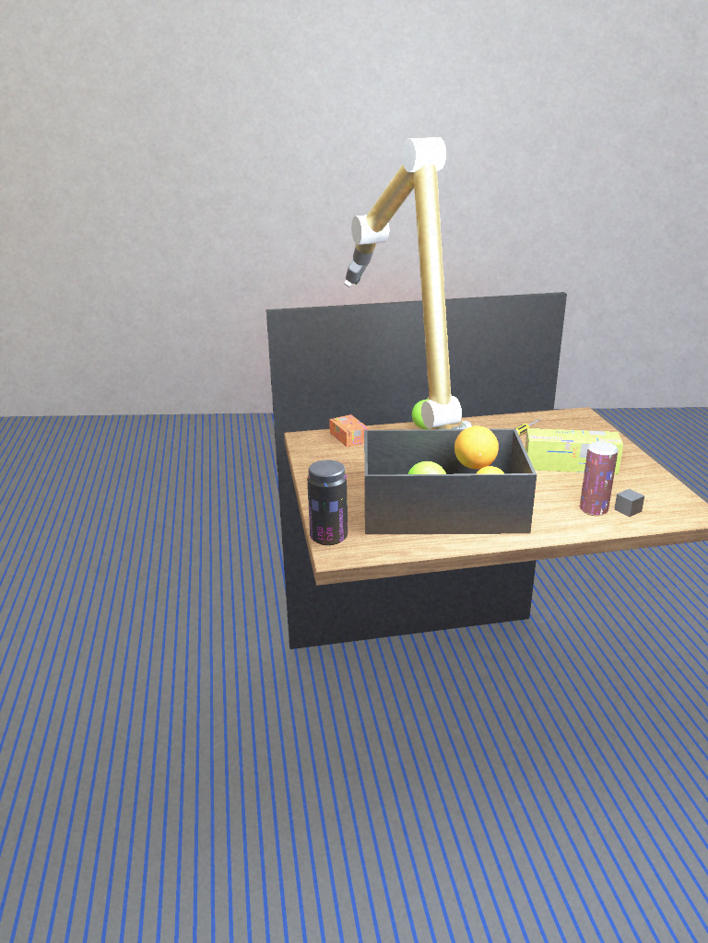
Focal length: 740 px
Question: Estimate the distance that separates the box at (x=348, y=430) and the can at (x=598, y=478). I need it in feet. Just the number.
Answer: 1.9

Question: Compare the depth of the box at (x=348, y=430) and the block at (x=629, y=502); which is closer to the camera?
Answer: block

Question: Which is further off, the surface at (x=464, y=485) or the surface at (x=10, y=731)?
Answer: surface at (x=10, y=731)

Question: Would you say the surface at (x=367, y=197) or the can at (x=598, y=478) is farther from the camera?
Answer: surface at (x=367, y=197)

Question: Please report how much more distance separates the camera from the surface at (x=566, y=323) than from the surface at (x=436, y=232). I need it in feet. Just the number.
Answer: 8.0

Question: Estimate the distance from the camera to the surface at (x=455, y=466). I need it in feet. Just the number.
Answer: 4.9

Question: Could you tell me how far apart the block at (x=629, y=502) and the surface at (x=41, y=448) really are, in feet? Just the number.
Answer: 10.3

